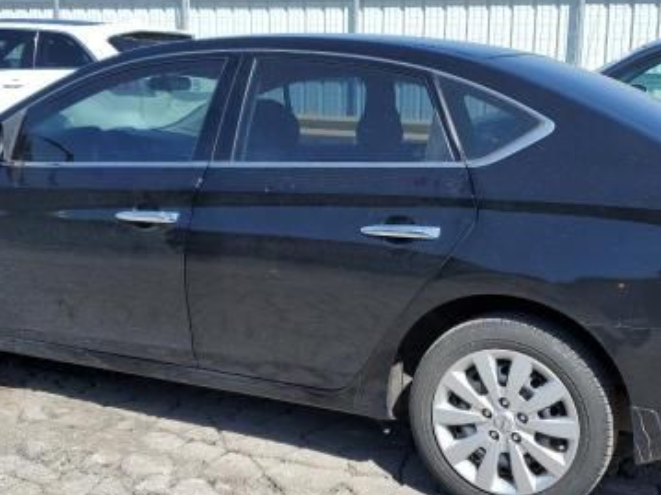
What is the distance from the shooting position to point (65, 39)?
9.09 m

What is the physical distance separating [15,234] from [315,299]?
1.45 m

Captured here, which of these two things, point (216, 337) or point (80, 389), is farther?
point (80, 389)

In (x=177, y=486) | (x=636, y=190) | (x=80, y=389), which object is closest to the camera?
(x=636, y=190)

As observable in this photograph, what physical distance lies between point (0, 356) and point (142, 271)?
1604 millimetres

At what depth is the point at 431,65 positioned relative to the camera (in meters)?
3.40

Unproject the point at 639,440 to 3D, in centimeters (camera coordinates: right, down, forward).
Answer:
(100, 62, 308)

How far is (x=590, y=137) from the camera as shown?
3.12 meters

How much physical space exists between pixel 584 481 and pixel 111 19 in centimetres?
1423

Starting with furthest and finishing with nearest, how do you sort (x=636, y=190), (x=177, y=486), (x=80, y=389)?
(x=80, y=389), (x=177, y=486), (x=636, y=190)

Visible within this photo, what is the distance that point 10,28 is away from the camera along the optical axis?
9439 mm

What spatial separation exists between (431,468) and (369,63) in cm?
148

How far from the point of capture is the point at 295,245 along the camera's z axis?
345 cm

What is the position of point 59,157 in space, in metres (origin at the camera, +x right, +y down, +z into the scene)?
(-1.15, -0.38, 4.06)

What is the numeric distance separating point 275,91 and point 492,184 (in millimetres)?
988

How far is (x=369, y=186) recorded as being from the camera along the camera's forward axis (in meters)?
3.35

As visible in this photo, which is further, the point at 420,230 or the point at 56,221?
the point at 56,221

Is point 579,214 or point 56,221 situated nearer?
point 579,214

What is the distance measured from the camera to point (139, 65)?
3938 mm

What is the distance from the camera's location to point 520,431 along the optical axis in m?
3.19

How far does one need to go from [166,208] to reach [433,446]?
1354 mm

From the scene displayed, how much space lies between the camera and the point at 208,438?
3955 mm

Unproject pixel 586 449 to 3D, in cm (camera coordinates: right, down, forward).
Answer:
(83, 66, 309)
